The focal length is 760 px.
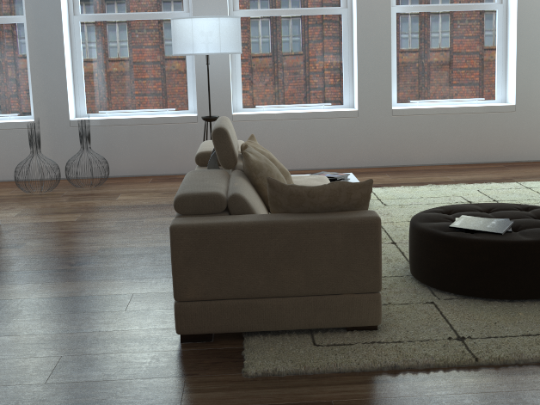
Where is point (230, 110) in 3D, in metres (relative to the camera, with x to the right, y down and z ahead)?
(-0.46, -1.05, 8.67)

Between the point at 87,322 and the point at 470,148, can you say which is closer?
the point at 87,322

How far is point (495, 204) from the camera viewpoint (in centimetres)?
488

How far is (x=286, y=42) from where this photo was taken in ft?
29.1

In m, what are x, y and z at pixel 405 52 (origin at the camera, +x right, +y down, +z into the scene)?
(1.60, -1.77, 8.94)

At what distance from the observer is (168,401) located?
3.10 metres

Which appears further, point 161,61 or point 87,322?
point 161,61

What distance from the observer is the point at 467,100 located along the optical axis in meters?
9.02

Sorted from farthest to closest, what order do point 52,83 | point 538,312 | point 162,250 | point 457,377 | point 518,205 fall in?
1. point 52,83
2. point 162,250
3. point 518,205
4. point 538,312
5. point 457,377

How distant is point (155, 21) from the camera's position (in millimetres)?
8783

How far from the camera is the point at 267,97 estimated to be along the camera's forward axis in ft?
29.5

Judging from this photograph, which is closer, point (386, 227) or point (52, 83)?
point (386, 227)

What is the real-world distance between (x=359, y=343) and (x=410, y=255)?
1100mm

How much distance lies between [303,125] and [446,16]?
84.2 inches

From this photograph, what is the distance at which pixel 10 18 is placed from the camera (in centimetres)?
872

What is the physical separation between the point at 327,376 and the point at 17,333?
166 centimetres

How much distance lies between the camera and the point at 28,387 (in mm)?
3285

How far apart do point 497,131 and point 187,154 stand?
3.61 m

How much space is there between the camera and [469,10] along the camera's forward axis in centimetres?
886

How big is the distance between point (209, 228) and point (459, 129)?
5862mm

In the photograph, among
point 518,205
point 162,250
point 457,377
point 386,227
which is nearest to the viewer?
point 457,377

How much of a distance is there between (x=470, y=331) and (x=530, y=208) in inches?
55.3

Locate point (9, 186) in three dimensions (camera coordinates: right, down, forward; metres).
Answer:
(-2.86, -0.18, 8.42)
